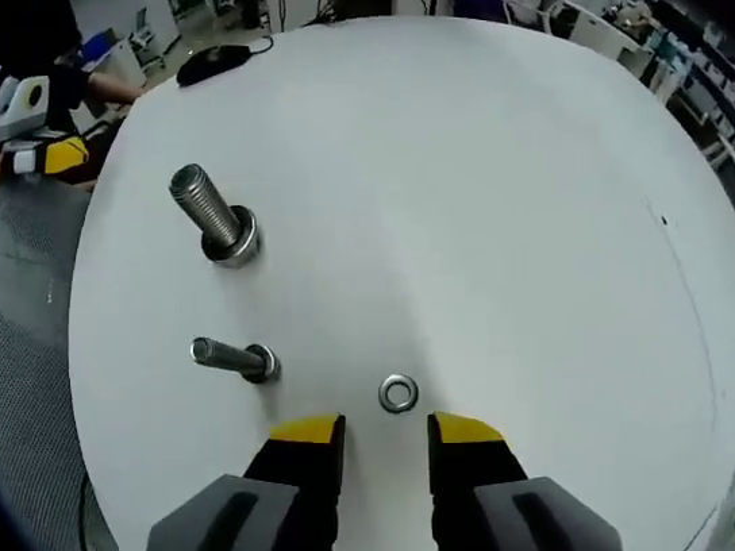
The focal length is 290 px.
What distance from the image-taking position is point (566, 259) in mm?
154

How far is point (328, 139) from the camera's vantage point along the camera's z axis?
0.638 ft

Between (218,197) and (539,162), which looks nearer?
(218,197)

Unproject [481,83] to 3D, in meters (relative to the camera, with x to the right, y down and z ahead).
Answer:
(0.118, -0.206, 0.234)

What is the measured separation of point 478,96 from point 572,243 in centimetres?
16.7

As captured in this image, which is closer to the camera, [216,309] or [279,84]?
[216,309]

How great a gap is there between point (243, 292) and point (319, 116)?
154mm

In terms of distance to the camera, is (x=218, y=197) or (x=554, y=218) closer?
(x=218, y=197)

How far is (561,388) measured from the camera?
0.124 metres

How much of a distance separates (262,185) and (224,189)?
0.031m

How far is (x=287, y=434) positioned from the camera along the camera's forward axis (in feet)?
0.295

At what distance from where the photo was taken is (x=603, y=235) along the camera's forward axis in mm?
162

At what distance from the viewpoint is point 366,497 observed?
0.353 ft

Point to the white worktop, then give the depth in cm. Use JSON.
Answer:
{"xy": [493, 211], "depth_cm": 16.7}

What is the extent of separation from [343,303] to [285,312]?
0.102 ft

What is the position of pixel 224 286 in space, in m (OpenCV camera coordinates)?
(-0.083, 0.006, 0.151)

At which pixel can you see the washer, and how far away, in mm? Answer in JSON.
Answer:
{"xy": [397, 395], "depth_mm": 128}

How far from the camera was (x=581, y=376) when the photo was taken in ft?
0.412

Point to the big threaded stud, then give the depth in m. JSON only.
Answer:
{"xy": [211, 214], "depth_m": 0.115}

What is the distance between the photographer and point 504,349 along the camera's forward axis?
13.5cm
